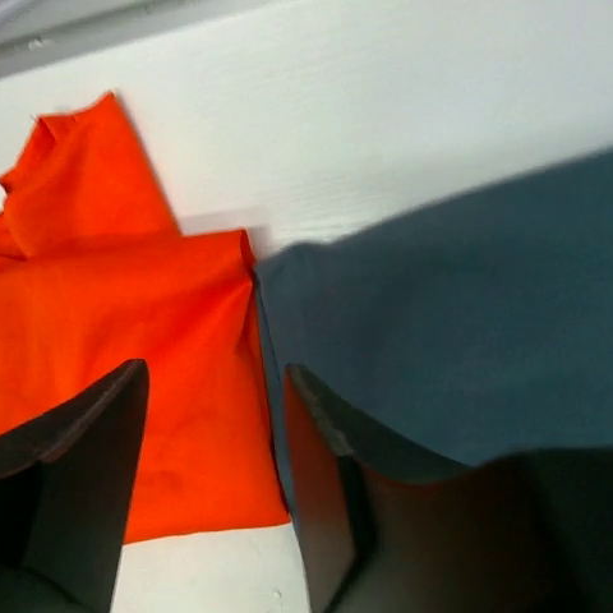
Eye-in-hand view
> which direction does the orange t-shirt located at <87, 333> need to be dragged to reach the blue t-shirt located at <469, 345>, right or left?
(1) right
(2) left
(1)
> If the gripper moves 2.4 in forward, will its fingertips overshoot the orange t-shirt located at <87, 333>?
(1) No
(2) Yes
(1)
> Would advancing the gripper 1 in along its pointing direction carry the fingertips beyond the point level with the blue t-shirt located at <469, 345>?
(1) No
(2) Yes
(1)
